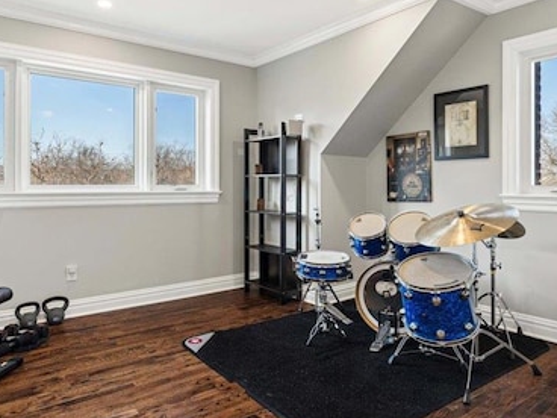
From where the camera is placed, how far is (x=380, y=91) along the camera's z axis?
382 centimetres

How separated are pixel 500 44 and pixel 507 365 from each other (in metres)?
2.44

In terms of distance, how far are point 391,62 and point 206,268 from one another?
2812mm

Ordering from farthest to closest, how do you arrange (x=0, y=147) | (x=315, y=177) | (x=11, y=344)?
1. (x=315, y=177)
2. (x=0, y=147)
3. (x=11, y=344)

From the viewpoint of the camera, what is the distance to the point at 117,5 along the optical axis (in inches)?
136

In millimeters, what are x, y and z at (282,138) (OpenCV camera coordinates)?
(39, -719, 4291)

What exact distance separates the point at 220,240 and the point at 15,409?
2663mm

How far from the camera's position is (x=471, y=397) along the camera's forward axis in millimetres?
2466

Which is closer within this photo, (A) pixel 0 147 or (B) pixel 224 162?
(A) pixel 0 147

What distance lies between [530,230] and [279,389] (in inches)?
89.5

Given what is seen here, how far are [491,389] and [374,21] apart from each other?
2900mm

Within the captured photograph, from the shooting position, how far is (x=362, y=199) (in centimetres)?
466

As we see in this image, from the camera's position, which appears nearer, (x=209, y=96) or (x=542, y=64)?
(x=542, y=64)

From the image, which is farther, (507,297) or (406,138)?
(406,138)

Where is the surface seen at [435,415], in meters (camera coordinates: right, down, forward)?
(0.80, 1.05, 2.29)

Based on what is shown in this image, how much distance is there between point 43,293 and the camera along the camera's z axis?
149 inches

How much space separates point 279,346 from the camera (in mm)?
3214

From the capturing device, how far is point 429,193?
404 cm

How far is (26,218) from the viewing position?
3.69m

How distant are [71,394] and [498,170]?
11.2 feet

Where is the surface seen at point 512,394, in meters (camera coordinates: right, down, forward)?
(1.31, 1.03, 2.51)

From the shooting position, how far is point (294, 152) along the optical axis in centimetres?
450

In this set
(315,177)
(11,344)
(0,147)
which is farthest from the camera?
(315,177)
